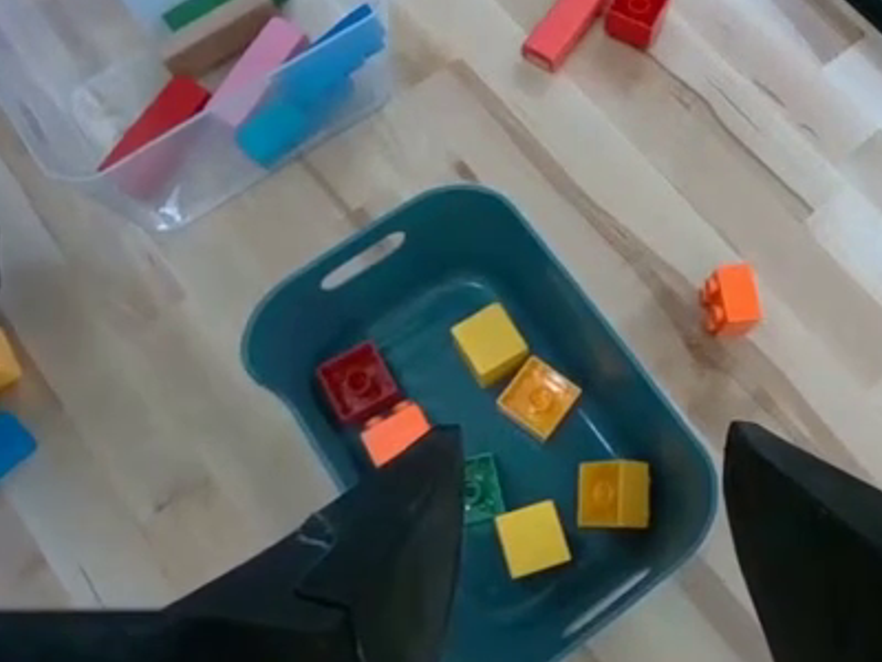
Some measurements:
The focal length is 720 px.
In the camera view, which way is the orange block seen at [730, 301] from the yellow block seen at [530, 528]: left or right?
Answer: right
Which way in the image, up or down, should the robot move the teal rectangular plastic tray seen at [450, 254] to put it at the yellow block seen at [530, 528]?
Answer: down
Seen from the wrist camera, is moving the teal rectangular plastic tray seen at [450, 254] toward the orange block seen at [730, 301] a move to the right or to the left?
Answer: right
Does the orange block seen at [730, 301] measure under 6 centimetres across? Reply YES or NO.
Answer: YES
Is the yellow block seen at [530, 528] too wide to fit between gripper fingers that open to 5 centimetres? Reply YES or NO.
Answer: NO
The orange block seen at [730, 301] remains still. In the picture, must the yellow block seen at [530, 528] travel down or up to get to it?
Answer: up
